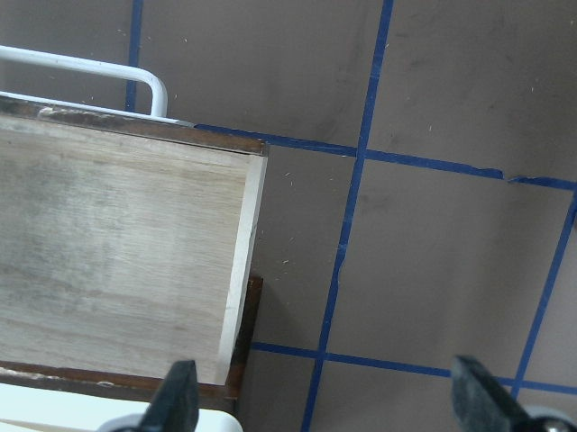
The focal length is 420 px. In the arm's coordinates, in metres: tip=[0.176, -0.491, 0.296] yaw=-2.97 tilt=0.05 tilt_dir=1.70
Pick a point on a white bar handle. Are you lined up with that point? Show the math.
White bar handle: pixel (9, 53)
Where the gripper would land: (304, 227)
Offset right in the picture ≈ -0.201 m
Offset up in the picture ≈ 0.155 m
Picture right, in the arm's axes = (cos(yaw), sin(yaw)) = (cos(-2.97), sin(-2.97)) = (-0.985, -0.171)
Picture up, in the arm's axes = (-sin(yaw), cos(yaw)) = (0.171, -0.985)
Move = offset right × picture right + offset up × picture up = -0.201 × (-0.985, -0.171) + 0.155 × (0.171, -0.985) = (0.224, -0.118) m
Goal = tip + move = (0.176, -0.491) + (0.224, -0.118) = (0.400, -0.609) m
Distance to move = √(0.224² + (-0.118)²) = 0.253 m
Lined up (within 0.02 m)? 0.253 ≥ 0.02, so no
